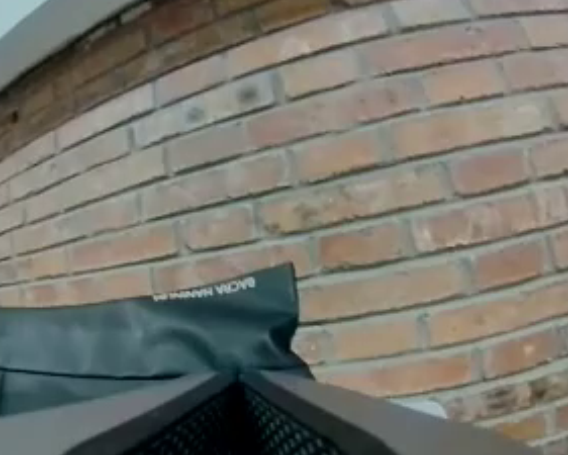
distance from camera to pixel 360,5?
377 mm from the camera.

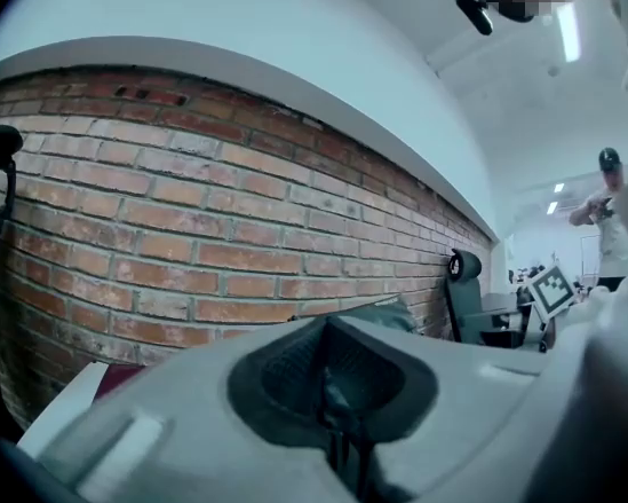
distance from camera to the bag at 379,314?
270 mm from the camera.

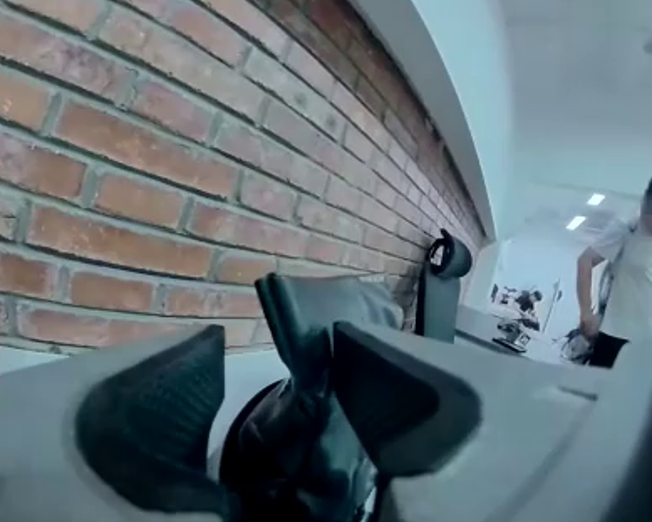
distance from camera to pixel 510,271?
3710 mm from the camera.

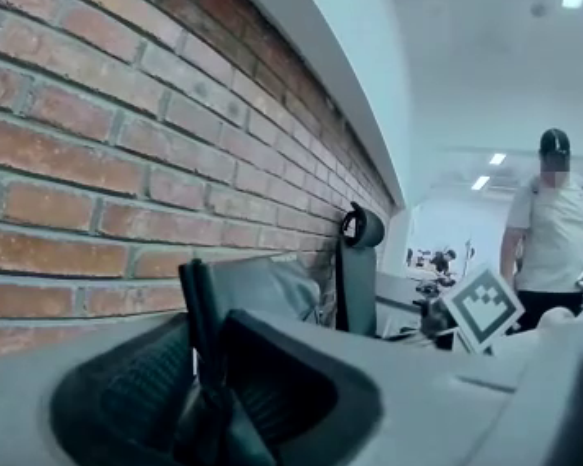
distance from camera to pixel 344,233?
1110 mm from the camera.

